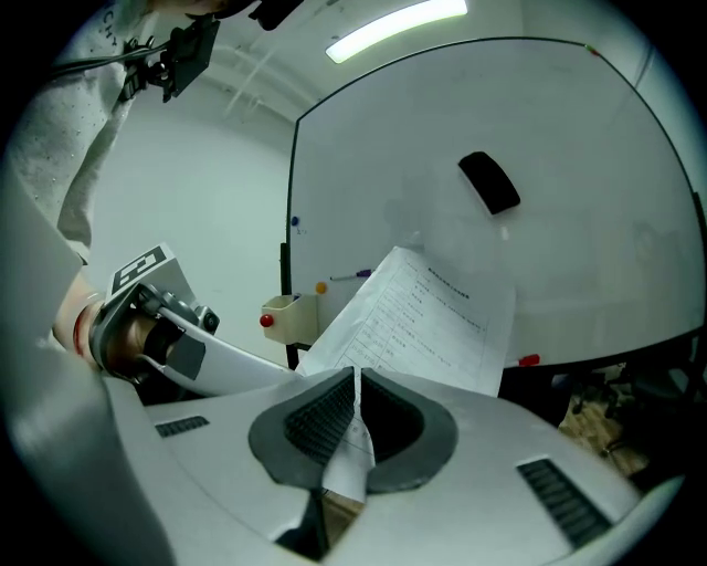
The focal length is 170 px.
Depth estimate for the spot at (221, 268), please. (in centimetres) That's 119.6 cm.
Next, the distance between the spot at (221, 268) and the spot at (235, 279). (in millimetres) ~158 mm
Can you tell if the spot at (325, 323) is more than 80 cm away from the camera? no
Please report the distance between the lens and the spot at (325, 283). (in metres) It's 0.413 m away.
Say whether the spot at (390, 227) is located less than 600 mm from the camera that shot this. yes
